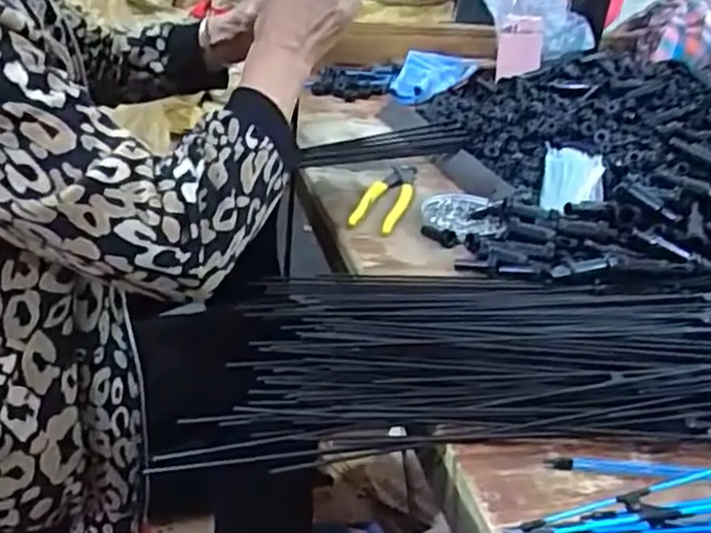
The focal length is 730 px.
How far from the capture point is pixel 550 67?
105.7 centimetres

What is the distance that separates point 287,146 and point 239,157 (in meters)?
0.07

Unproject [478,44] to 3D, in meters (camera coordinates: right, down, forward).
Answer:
(0.198, -0.355, 1.173)

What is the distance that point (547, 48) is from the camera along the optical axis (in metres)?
1.15

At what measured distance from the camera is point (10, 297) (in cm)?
61.5

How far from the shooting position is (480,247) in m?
0.67

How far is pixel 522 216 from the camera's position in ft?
2.31

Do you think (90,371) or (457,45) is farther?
(457,45)

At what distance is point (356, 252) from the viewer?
682 mm

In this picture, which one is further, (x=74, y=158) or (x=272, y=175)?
(x=272, y=175)

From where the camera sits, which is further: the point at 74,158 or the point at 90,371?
the point at 90,371

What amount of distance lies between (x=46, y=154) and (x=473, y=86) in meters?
0.72

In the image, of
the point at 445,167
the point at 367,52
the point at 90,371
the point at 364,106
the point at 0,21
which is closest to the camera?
the point at 0,21

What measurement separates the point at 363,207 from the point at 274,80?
0.523ft

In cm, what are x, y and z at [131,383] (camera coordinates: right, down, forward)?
(-21.6, 11.3, 69.3)

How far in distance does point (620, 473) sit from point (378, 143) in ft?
1.77

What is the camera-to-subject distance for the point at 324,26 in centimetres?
66.9

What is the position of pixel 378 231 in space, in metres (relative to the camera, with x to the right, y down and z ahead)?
(0.022, -0.035, 0.716)

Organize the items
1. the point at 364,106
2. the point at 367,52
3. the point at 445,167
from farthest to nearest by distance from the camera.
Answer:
the point at 367,52 > the point at 364,106 > the point at 445,167

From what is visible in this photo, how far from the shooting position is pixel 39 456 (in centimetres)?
65.3

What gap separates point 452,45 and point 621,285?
2.173ft

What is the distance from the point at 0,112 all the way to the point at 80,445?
1.060 feet

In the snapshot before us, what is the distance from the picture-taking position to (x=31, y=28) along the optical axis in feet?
1.70
